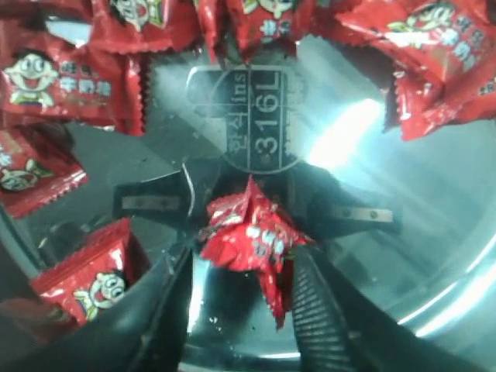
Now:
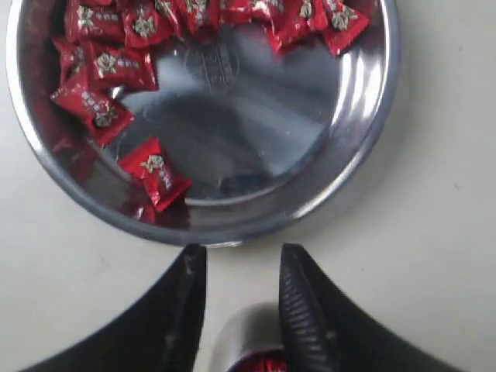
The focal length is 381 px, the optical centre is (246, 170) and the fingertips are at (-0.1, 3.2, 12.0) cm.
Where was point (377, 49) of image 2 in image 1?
out of view
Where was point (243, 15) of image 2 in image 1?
[358, 38]
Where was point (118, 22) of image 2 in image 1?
out of view
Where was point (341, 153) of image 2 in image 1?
out of view
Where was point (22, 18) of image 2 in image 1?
out of view
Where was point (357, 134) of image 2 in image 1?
out of view
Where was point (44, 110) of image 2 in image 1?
out of view
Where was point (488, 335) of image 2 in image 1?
out of view
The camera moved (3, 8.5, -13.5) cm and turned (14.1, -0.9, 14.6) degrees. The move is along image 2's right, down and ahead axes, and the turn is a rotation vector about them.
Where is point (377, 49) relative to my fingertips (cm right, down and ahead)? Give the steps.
Same point in image 1: out of view, so can't triangulate
Estimated depth ≈ 23.3 cm
Right of the camera = (x − centre x) × depth ÷ focal length = (377 − 246) × 23.3 ÷ 381 = 8.0 cm
Down from the camera = (y − centre y) × depth ÷ focal length = (49 − 170) × 23.3 ÷ 381 = -7.4 cm
Offset = (right, down, depth) − fingertips = (8.0, -7.4, 23.3) − (-0.1, 3.2, 12.0) = (8.1, -10.6, 11.3) cm
Between the fingers? no
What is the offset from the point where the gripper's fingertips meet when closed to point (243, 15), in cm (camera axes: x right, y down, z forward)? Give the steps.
Same point in image 1: (358, 38)
Lens distortion: small
Without the rotation = (358, 38) rotated by (-14.1, 0.9, -14.6) degrees = (334, 112)
Parallax in y = 112 − 15 = 97 px
Pixels from centre = 112 − 170 = -58 px
Depth = (focal length × move down − pixels from centre × move ahead) ÷ parallax = (381 × 8.5 − (-58) × (-13.5)) ÷ 97 = (3238.5 − 783) ÷ 97 = 2455.5 ÷ 97 = 25.3 cm
Right of the camera = (x − centre x) × depth ÷ focal length = (243 − 246) × 25.3 ÷ 381 = -0.2 cm
Down from the camera = (y − centre y) × depth ÷ focal length = (15 − 170) × 25.3 ÷ 381 = -10.3 cm
Offset = (right, down, depth) − fingertips = (-0.2, -10.3, 25.3) − (-0.1, 3.2, 12.0) = (-0.1, -13.5, 13.3) cm
Between the fingers? no
